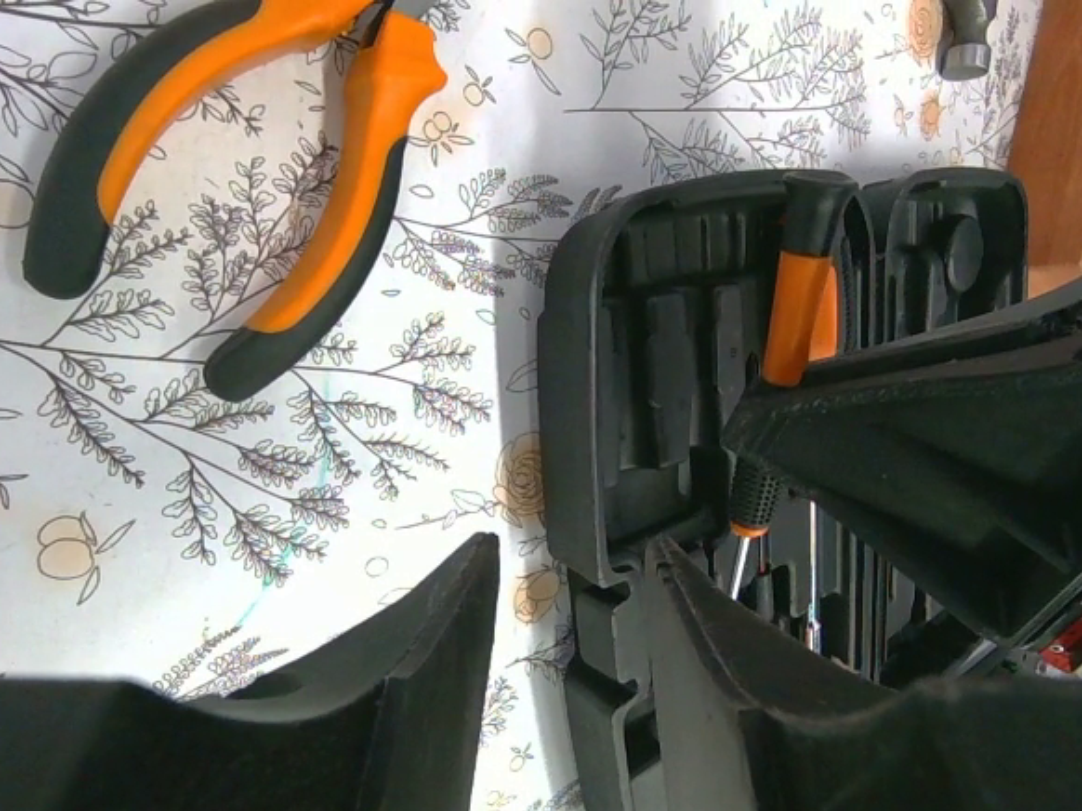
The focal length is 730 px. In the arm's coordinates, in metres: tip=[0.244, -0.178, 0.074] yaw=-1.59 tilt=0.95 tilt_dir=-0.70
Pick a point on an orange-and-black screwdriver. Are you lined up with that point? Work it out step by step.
Orange-and-black screwdriver: at (796, 317)
Spot straight below the gripper: (416, 491)
Offset right in the picture: about 0.059 m
Offset up in the picture: about 0.046 m
Picture right, in the arm's axes = (cos(yaw), sin(yaw)) = (cos(-1.59), sin(-1.59)) = (-0.019, -1.000)
Picture up, in the arm's axes = (-sin(yaw), cos(yaw)) = (1.000, -0.019)
Move = offset right * picture right + offset up * picture up = 0.059 * (-0.019, -1.000) + 0.046 * (1.000, -0.019) = (0.045, -0.060) m
Goal = tip + move = (0.244, -0.178) + (0.045, -0.060) = (0.289, -0.238) m
Distance to move = sqrt(0.045^2 + (-0.060)^2) = 0.075 m
Lined up (within 0.02 m)? 0.075 >= 0.02, so no
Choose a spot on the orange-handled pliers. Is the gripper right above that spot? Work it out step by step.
Orange-handled pliers: at (350, 199)
Spot straight below the gripper: (416, 491)
Offset right in the picture: about -0.021 m
Offset up in the picture: about 0.072 m
Picture right, in the arm's axes = (cos(yaw), sin(yaw)) = (cos(-1.59), sin(-1.59)) = (-0.019, -1.000)
Picture up, in the arm's axes = (-sin(yaw), cos(yaw)) = (1.000, -0.019)
Move = offset right * picture right + offset up * picture up = -0.021 * (-0.019, -1.000) + 0.072 * (1.000, -0.019) = (0.072, 0.020) m
Goal = tip + move = (0.244, -0.178) + (0.072, 0.020) = (0.316, -0.158) m
Distance to move = sqrt(0.072^2 + 0.020^2) = 0.075 m
Lined up (within 0.02 m)? 0.075 >= 0.02, so no
